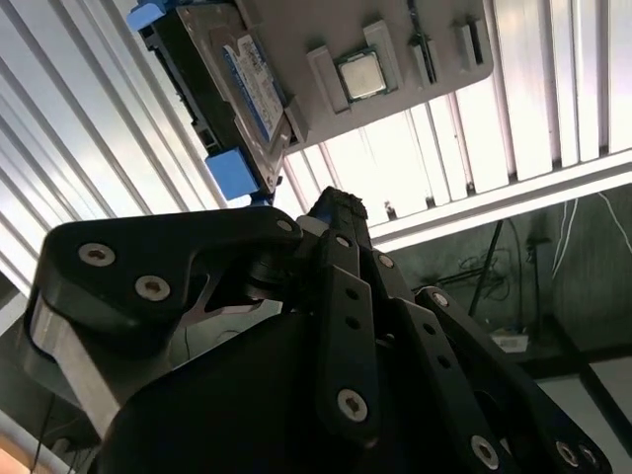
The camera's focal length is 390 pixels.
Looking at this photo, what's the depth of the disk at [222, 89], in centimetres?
roughly 19.6cm

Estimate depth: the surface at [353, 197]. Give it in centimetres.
roughly 17.0cm

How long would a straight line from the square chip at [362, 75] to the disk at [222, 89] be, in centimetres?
roughly 15.8cm

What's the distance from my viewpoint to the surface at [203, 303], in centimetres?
roughly 9.7cm

